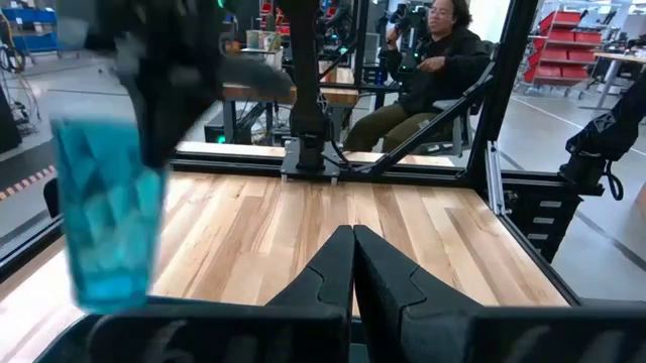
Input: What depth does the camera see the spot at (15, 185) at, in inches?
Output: 95.2 inches
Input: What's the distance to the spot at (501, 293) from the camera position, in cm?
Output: 44.2 centimeters
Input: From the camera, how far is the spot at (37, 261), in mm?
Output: 448 millimeters
